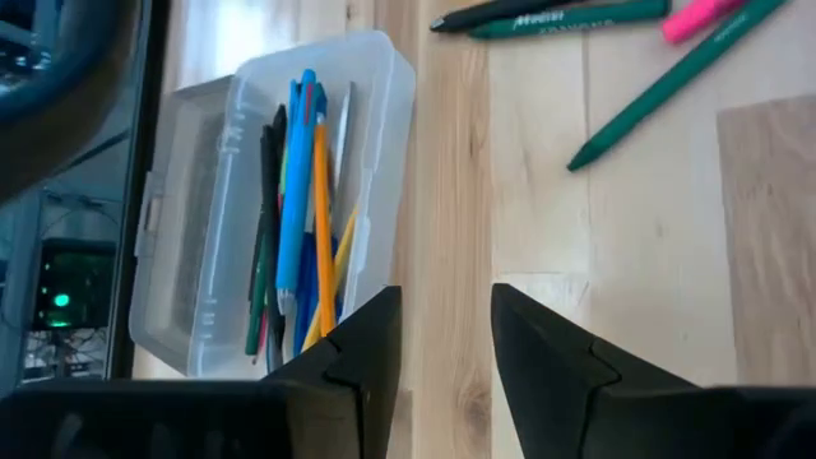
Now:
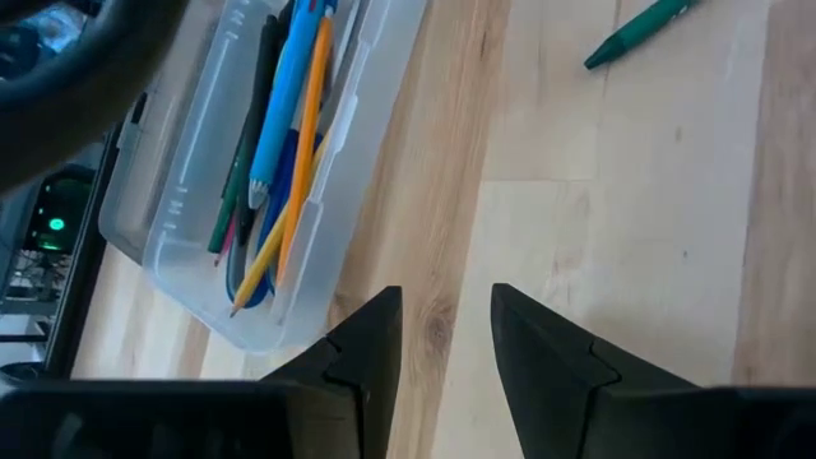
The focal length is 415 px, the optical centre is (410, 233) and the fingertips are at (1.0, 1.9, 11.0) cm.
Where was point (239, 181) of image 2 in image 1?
[264, 285]
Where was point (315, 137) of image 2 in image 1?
[331, 239]
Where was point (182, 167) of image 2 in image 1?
[209, 280]
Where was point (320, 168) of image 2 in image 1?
[347, 287]
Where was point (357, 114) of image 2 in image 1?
[371, 233]
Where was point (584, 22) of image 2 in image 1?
[559, 126]
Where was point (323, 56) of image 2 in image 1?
[323, 163]
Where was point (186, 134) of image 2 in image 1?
[208, 250]
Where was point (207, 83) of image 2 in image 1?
[219, 200]
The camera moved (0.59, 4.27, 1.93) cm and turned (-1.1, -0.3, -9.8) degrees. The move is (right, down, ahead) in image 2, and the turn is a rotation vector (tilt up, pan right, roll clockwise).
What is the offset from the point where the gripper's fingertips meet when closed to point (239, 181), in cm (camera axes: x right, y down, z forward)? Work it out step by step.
Match in image 1: (264, 285)
Lens distortion: small
Without the rotation = (264, 285) rotated by (1.1, 0.3, 9.8) degrees = (261, 252)
Disparity in y = 252 - 181 = 71 px
Pixels from centre = 252 - 233 = 19 px
Depth = (focal length * move down - pixels from centre * move ahead) / disparity = (415 * 4.27 - 19 * 1.93) / 71 = (1772.05 - 36.67) / 71 = 1735.38 / 71 = 24.4 cm
Right of the camera ≈ -10.2 cm
Down from the camera ≈ -3.1 cm
From the fingertips = (right, down, depth) - fingertips = (-10.2, -3.1, 24.4) - (1.0, 1.9, 11.0) = (-11.2, -5.0, 13.4) cm
Would the fingertips close on that exact spot? no
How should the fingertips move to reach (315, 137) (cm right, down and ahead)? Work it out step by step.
Match in image 1: (331, 239)
Lens distortion: small
Without the rotation = (331, 239) rotated by (1.1, 0.3, 9.8) degrees = (334, 218)
Disparity in y = 218 - 137 = 81 px
Pixels from centre = 218 - 233 = -15 px
Depth = (focal length * move down - pixels from centre * move ahead) / disparity = (415 * 4.27 - (-15) * 1.93) / 81 = (1772.05 - (-28.95)) / 81 = 1801 / 81 = 22.2 cm
Right of the camera = (x - centre x) * depth / focal length = (315 - 410) * 22.2 / 415 = -5.1 cm
Down from the camera = (y - centre y) * depth / focal length = (137 - 233) * 22.2 / 415 = -5.1 cm
From the fingertips = (right, down, depth) - fingertips = (-5.1, -5.1, 22.2) - (1.0, 1.9, 11.0) = (-6.1, -7.0, 11.2) cm
Would the fingertips close on that exact spot? no
